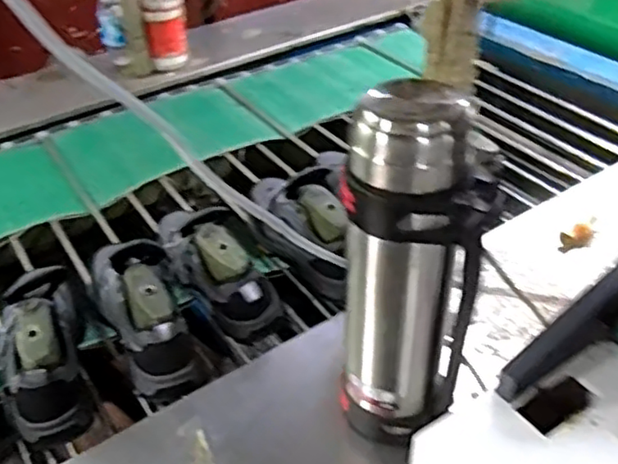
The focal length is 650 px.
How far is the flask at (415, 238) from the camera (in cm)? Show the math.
Endpoints: (403, 79), (403, 442)
Real size ~ 35.8 cm
Size in the image = 442 - 79 = 363 px
Distance = focal length * real size / size in the image = 650 * 35.8 / 363 = 64.1 cm
